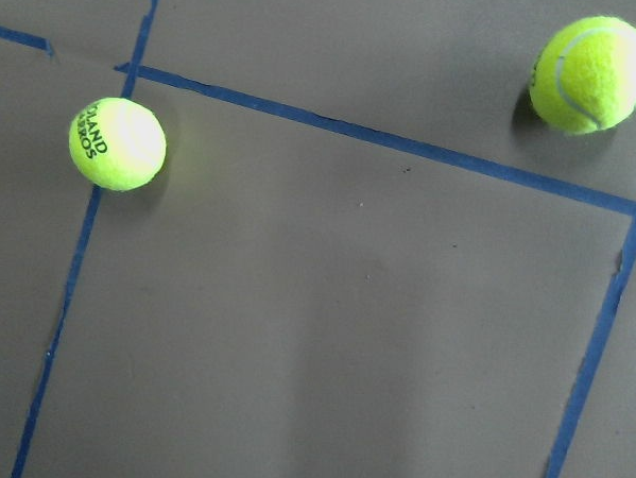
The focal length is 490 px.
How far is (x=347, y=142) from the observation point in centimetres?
37.3

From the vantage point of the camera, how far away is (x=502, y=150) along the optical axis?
1.144 ft

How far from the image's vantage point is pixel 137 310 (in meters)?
0.412

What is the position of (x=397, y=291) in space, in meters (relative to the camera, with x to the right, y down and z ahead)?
(0.059, 0.039, 0.364)

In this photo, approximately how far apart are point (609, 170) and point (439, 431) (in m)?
0.220

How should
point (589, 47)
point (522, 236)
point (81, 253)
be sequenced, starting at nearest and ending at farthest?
point (589, 47) → point (522, 236) → point (81, 253)

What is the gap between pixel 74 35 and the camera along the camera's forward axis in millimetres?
426

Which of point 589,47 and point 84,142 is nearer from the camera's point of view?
point 589,47

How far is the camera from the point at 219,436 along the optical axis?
0.395 meters

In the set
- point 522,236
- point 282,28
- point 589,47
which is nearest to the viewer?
point 589,47

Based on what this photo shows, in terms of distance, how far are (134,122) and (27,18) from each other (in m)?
0.188

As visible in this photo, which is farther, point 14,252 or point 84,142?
point 14,252

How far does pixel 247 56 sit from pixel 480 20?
0.583ft

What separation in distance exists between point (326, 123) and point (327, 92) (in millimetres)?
24

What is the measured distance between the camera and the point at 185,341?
402mm

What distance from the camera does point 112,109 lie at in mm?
353

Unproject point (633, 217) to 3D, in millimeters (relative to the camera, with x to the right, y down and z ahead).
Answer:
(214, -15, 330)

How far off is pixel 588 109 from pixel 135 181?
0.310 metres

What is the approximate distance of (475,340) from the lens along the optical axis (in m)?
0.352

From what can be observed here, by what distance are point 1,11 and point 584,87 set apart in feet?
1.587

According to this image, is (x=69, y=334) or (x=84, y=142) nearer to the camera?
(x=84, y=142)

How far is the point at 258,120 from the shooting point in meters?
0.389

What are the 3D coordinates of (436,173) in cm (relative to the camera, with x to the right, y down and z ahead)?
(8.7, -4.8, 35.9)
